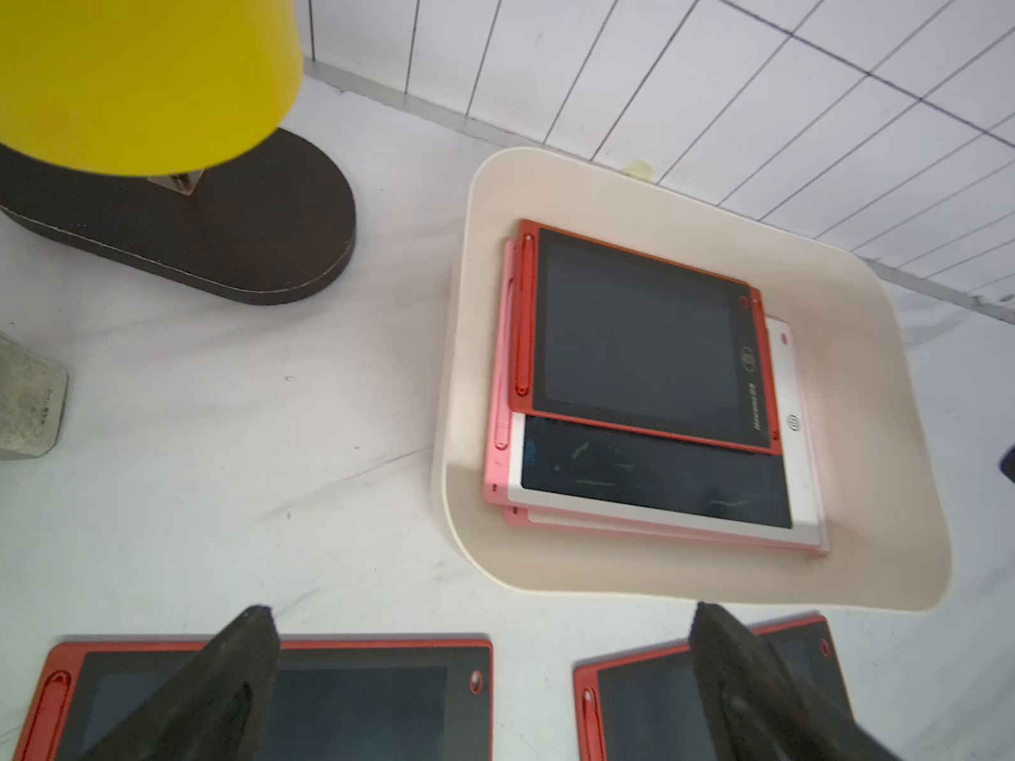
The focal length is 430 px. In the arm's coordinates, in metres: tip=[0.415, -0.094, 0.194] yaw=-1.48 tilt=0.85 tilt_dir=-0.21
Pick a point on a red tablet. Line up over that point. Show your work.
Red tablet: at (641, 347)
Where the gripper would land: (378, 570)
Gap right in the image ≈ 0.187 m
Gap up in the image ≈ 0.146 m
Image right, in the arm's axes = (cos(yaw), sin(yaw)) = (cos(-1.48), sin(-1.48)) = (0.091, -0.996)
Image up, in the arm's axes = (-sin(yaw), cos(yaw)) = (0.996, 0.091)
Move = gap right * image right + gap up * image up = 0.187 * (0.091, -0.996) + 0.146 * (0.996, 0.091) = (0.162, -0.173) m
New position = tip + move = (0.415, -0.094) + (0.162, -0.173) = (0.577, -0.267) m
Distance to move = sqrt(0.162^2 + (-0.173)^2) = 0.237 m
Already lined up (within 0.02 m)? 0.237 >= 0.02, so no
